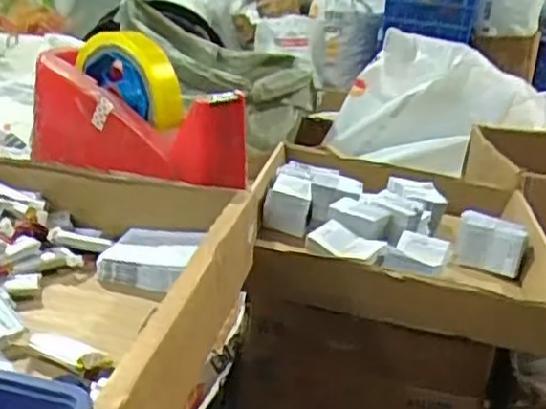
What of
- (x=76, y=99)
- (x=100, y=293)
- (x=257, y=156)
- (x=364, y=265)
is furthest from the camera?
(x=257, y=156)

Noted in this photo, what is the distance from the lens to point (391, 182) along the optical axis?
3.141 feet

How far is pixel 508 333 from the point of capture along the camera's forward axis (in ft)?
2.253

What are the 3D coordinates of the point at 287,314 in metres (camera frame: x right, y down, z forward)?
(0.017, 0.128, 0.806)

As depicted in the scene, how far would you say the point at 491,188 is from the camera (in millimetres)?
1014

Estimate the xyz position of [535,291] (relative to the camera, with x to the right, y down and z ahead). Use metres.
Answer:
(0.314, 0.105, 0.825)

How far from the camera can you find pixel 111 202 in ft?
1.568

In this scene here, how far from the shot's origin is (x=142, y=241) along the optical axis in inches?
18.41

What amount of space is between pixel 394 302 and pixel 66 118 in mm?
359

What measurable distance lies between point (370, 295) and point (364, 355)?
5.40 inches

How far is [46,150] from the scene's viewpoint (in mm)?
571

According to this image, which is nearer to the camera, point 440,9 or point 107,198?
point 107,198

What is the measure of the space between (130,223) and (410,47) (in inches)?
42.22

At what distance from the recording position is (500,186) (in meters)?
1.011

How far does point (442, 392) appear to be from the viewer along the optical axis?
2.678 ft

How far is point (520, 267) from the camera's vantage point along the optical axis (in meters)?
0.851

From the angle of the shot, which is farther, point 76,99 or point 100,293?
point 76,99

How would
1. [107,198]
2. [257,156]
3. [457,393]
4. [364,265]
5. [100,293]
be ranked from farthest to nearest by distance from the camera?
[257,156]
[457,393]
[364,265]
[107,198]
[100,293]

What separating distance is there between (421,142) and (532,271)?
629 mm

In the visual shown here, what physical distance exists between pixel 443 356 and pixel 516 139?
613 mm

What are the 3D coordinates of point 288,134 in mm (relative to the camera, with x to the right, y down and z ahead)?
(32, -148, 1468)

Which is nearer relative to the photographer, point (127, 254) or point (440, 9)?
point (127, 254)
